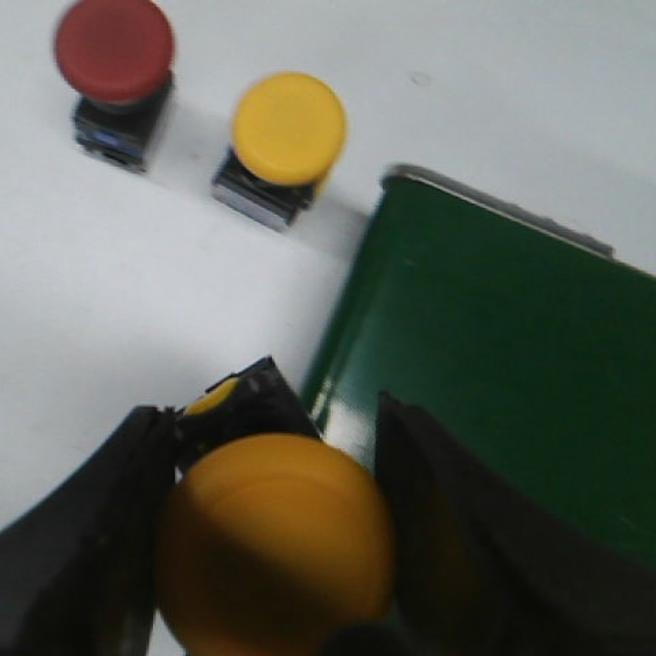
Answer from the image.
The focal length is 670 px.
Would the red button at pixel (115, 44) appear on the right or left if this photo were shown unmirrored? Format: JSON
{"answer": "left"}
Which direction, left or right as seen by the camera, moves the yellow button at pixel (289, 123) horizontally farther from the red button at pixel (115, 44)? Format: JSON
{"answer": "right"}
